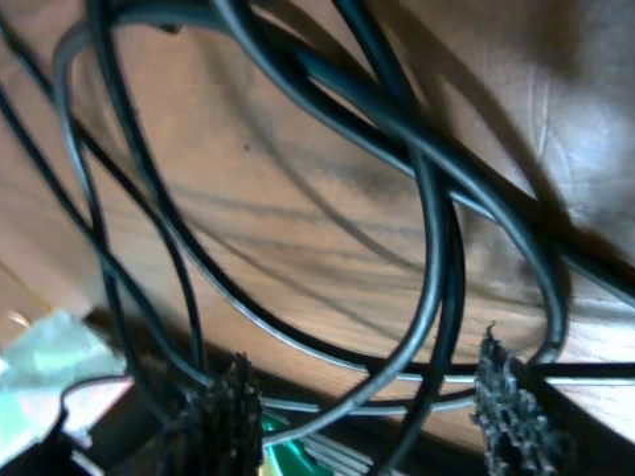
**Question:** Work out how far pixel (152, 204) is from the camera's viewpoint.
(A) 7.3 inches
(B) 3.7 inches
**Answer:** (A)

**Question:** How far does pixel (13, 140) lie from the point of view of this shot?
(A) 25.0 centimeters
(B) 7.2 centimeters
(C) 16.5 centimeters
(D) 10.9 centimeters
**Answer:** (A)

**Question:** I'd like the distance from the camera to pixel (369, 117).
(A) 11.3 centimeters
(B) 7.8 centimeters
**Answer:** (B)

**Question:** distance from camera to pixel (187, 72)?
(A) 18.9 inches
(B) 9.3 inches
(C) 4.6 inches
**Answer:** (C)

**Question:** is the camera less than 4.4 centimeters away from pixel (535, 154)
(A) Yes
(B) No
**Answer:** (B)

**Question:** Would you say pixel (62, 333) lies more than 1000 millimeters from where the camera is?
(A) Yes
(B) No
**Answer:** (B)

